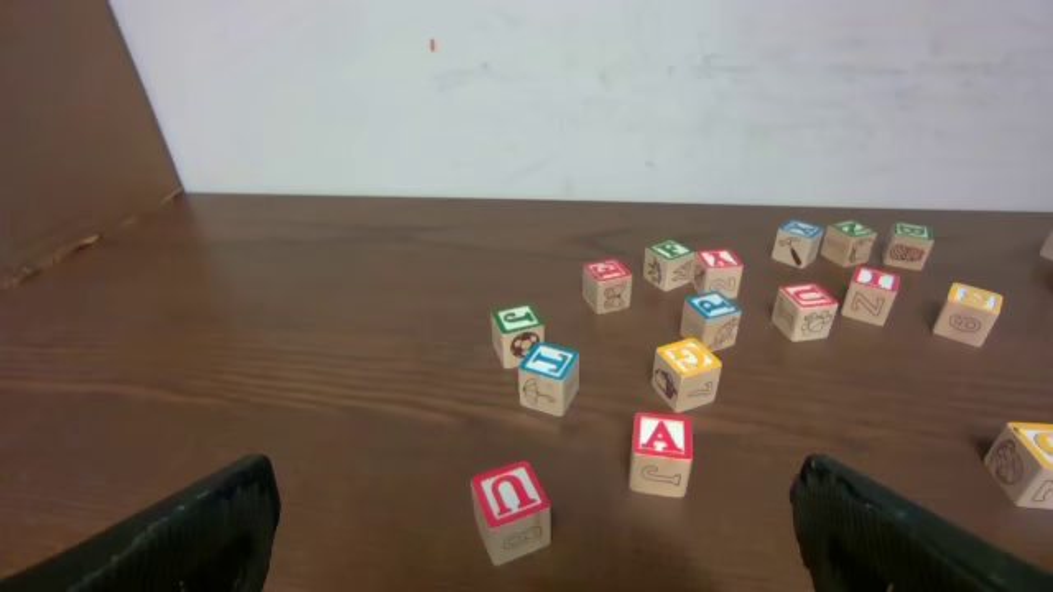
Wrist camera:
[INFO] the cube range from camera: 27.0cm.
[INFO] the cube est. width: 3.0cm.
